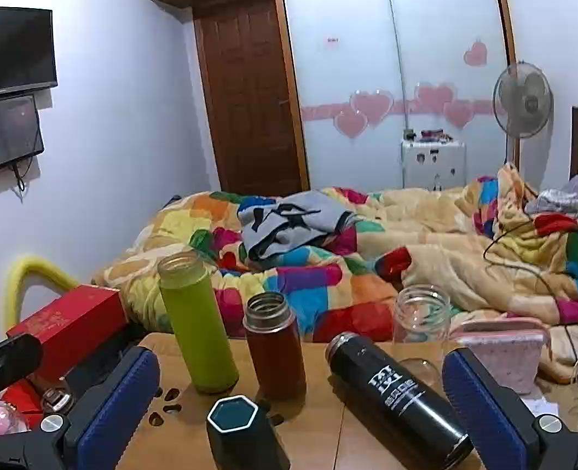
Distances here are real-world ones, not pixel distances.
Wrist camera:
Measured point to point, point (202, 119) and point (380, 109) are 1.65 metres apart.
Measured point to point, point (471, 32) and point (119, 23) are 2.34 metres apart.
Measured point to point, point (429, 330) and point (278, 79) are 2.75 metres apart.
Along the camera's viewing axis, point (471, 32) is 1.71 metres out.
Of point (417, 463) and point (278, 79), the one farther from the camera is point (278, 79).
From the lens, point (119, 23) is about 1.76 metres away.
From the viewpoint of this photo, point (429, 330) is 0.33 metres away.
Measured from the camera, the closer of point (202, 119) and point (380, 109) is point (380, 109).
